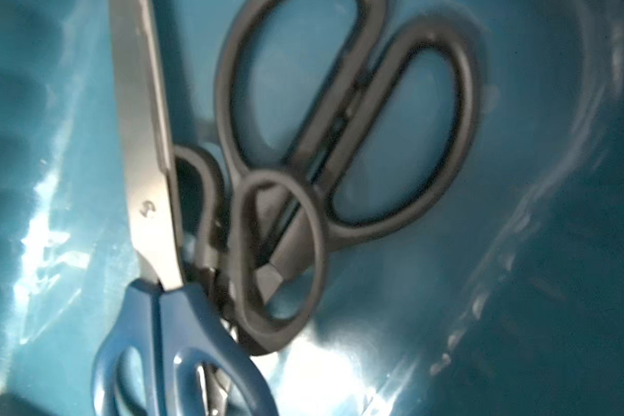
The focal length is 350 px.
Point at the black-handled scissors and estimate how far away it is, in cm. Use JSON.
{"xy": [313, 234], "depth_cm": 9.5}
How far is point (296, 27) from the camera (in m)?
0.091
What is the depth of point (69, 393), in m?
0.129
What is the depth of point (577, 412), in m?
0.086
